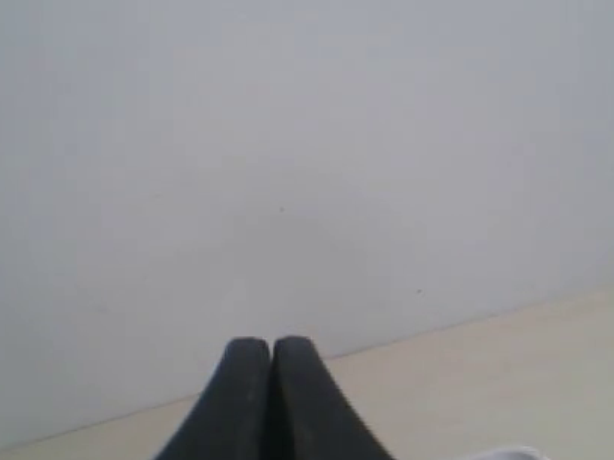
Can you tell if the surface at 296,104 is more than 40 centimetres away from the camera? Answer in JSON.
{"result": true}
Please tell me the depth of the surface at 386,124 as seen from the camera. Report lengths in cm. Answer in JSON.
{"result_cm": 65.5}
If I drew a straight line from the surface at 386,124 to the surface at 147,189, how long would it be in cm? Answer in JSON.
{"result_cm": 24.1}
